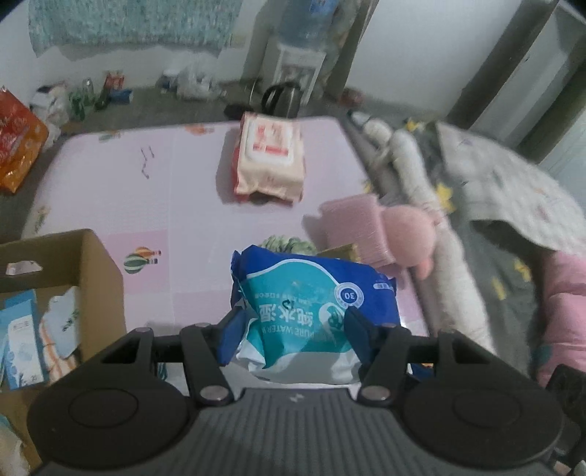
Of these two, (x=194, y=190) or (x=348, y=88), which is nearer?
(x=194, y=190)

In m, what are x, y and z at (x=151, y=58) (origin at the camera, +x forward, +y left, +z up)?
(1.070, 0.794, 1.049)

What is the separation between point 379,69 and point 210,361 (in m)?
1.936

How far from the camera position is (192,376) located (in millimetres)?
66

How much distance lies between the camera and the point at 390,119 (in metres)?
0.565

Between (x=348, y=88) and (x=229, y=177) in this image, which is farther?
(x=348, y=88)

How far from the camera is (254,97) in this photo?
4.495 ft

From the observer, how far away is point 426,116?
190.0 cm

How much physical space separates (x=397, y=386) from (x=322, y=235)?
0.355 m

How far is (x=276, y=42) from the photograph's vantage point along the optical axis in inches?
44.04

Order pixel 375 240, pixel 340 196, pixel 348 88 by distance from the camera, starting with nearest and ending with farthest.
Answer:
1. pixel 375 240
2. pixel 340 196
3. pixel 348 88

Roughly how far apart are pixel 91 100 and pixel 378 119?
1490mm

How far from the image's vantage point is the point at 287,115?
1240 millimetres

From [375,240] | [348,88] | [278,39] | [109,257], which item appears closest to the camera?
[109,257]

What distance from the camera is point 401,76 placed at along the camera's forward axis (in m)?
1.532

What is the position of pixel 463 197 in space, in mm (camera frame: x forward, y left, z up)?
(455, -326, 103)

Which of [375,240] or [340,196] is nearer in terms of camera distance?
[375,240]

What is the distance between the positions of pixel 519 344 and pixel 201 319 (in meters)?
0.521

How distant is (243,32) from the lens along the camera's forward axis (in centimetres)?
112.7

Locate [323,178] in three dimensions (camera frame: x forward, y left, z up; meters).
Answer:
(0.471, -0.048, 0.126)

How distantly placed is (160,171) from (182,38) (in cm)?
122.4

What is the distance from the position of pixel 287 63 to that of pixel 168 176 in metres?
1.145

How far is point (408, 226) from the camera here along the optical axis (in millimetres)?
366
